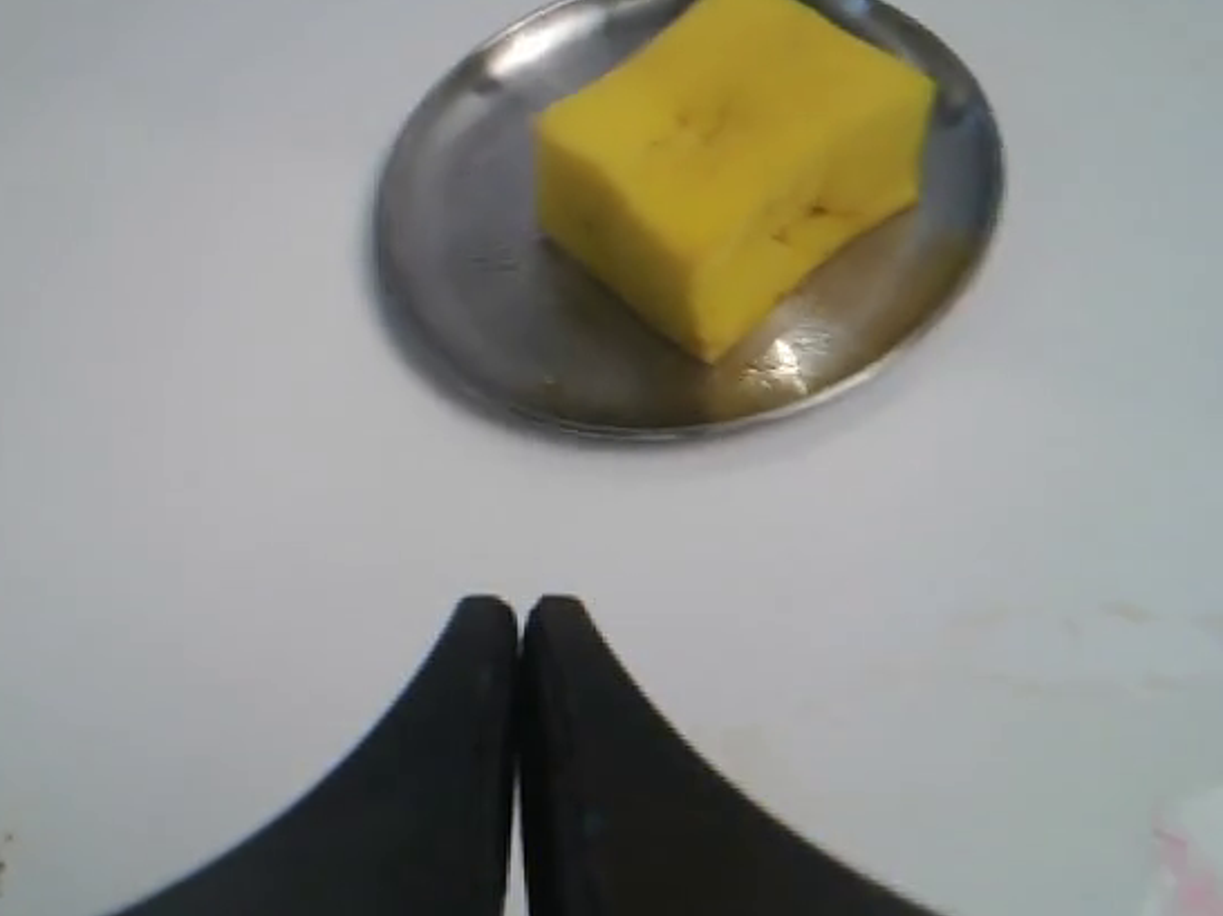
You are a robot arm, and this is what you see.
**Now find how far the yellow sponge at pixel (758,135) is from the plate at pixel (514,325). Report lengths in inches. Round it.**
5 in

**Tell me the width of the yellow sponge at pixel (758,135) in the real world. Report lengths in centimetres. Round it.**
13 cm

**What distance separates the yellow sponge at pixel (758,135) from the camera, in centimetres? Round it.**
41 cm

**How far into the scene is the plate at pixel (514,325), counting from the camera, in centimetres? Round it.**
46 cm

